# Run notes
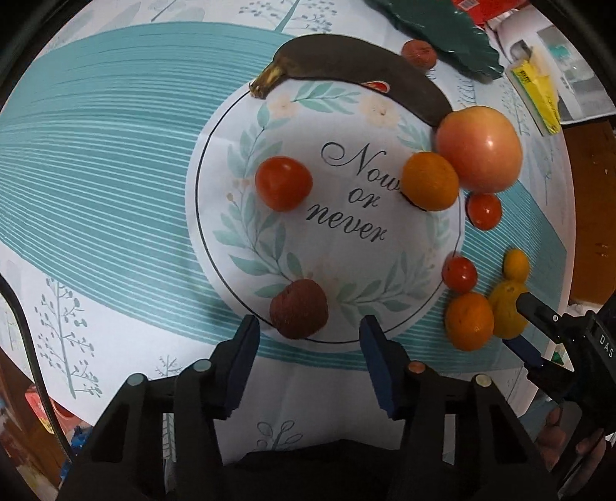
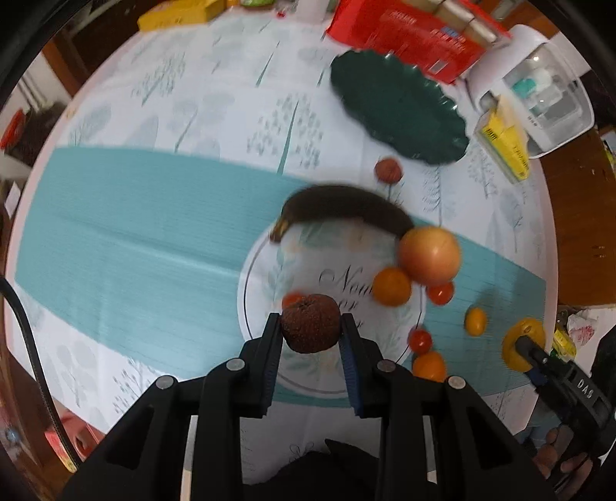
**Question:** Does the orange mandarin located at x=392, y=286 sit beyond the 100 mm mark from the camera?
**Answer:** Yep

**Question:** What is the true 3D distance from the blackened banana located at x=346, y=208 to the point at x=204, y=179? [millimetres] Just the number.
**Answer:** 149

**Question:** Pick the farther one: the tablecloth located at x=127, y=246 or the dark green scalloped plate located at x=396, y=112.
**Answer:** dark green scalloped plate

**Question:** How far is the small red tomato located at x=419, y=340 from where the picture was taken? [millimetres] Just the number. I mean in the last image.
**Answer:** 220

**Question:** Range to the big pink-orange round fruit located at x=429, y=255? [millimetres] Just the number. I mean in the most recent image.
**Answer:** 191

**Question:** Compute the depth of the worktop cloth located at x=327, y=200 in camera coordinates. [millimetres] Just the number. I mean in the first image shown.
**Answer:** 137

